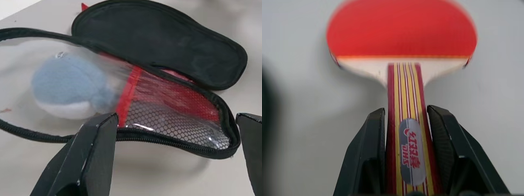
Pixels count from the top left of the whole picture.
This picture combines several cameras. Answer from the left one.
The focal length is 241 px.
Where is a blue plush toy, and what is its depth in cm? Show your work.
Pixel: (67, 85)
Edge pixels: (60, 117), (88, 60)
Size in pixels = sqrt((88 - 60)^2 + (117 - 60)^2) = 64 px
Physical size ≈ 6.3 cm
Distance = focal length * physical size / size in pixels = 241 * 6.3 / 64 = 23.7 cm
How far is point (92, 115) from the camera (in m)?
0.234
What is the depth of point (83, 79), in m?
0.229
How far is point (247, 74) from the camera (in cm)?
30.9
